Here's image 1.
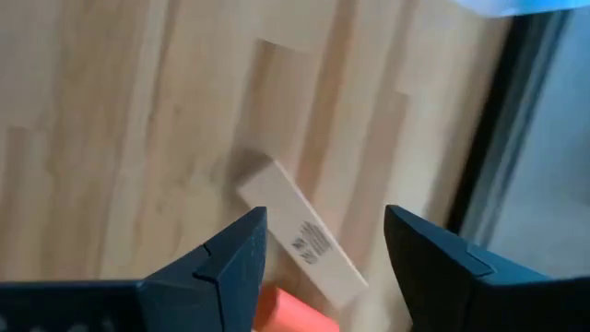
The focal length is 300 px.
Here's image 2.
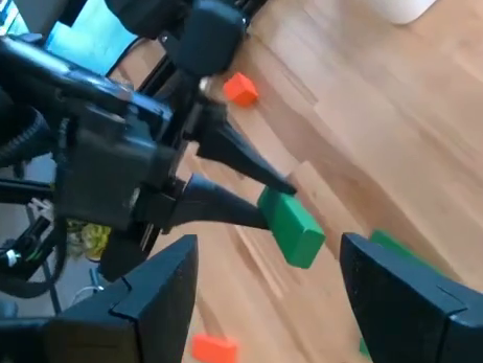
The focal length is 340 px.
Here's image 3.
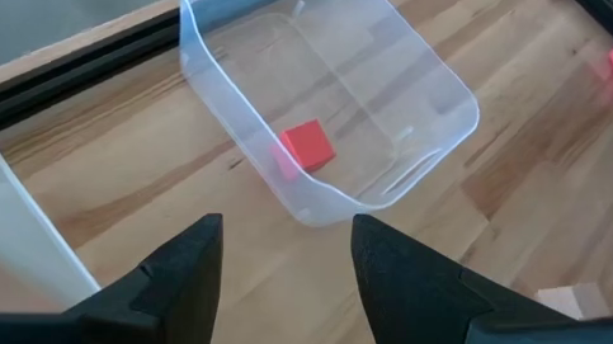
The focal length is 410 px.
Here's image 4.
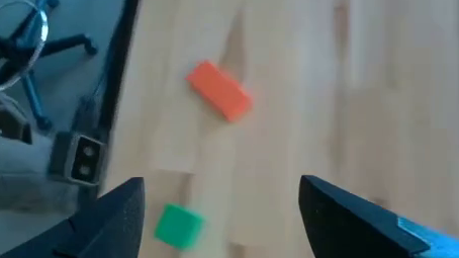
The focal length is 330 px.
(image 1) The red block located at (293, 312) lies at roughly 19.6 cm from the camera.
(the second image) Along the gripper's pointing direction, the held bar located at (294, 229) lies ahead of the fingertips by 6.3 cm.
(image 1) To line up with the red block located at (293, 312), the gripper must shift left.
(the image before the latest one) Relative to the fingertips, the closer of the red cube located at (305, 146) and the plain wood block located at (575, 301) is the red cube.
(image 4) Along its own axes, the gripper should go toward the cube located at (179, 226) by 2.3 cm to the left and 11.1 cm down.
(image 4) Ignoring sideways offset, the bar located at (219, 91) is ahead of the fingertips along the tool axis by 21.0 cm.
